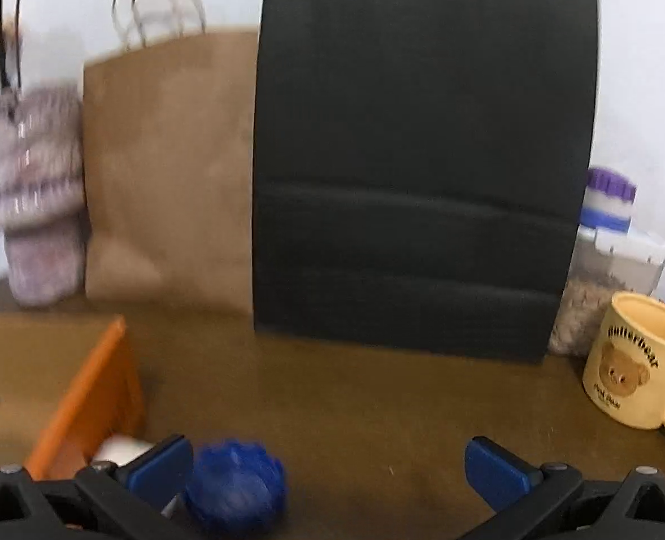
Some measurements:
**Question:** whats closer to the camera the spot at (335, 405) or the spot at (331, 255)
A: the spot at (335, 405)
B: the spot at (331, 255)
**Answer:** A

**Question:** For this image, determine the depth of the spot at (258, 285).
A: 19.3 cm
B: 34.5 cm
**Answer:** B

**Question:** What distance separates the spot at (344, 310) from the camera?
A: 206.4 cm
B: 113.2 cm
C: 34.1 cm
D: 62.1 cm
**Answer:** C

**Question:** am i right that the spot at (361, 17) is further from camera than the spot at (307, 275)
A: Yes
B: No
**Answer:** B

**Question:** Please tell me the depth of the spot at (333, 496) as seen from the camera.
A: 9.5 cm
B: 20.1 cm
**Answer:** B

